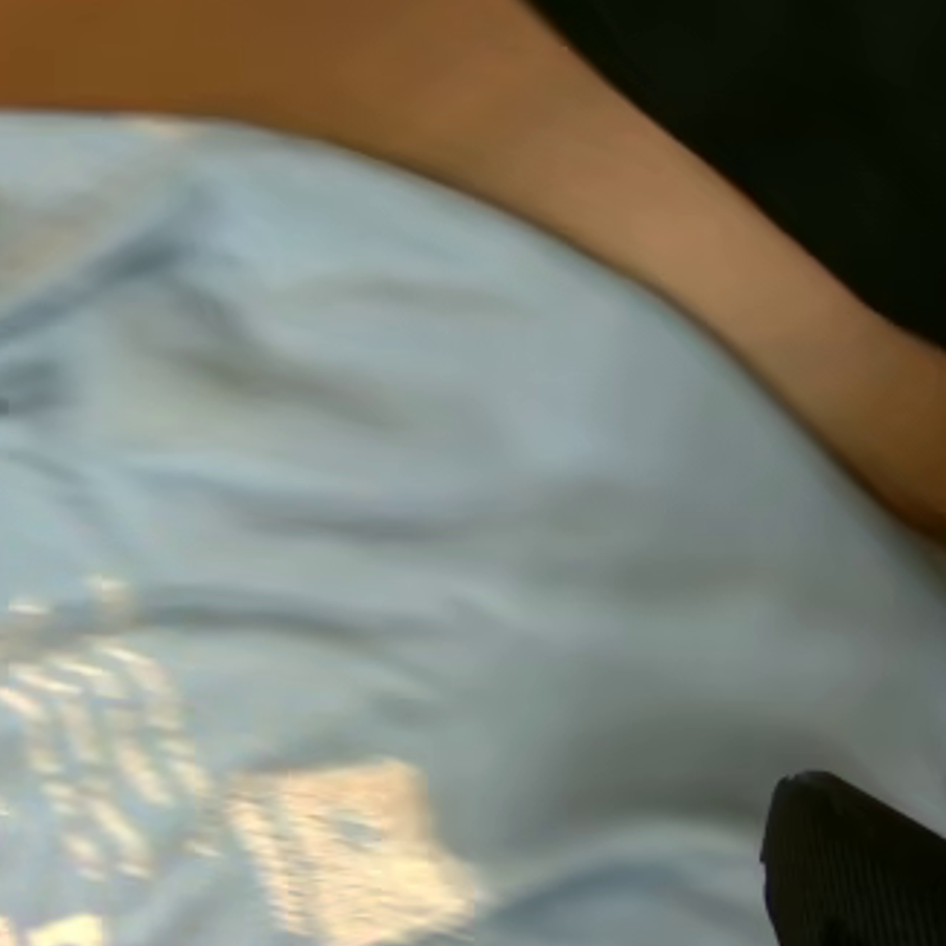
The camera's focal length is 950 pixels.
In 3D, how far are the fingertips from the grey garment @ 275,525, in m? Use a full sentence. From the end effector fingertips to the grey garment @ 275,525 it is 0.193 m.
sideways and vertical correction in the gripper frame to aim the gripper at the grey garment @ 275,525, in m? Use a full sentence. The in-plane displacement from the gripper axis to the grey garment @ 275,525 amounts to 0.030 m left and 0.061 m down.
